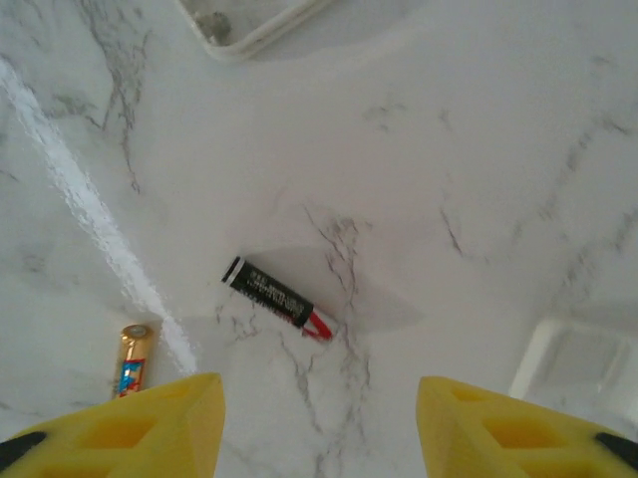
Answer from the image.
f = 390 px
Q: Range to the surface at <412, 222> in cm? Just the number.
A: 13.3
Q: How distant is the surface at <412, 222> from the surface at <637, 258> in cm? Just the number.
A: 8.6
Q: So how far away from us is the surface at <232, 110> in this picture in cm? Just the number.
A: 12.0
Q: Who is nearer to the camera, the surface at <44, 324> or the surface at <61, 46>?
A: surface at <61, 46>
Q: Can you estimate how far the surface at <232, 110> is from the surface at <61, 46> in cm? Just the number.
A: 5.2
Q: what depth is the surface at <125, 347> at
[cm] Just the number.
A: 13.0
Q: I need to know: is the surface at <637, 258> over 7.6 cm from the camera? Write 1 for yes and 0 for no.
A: 1
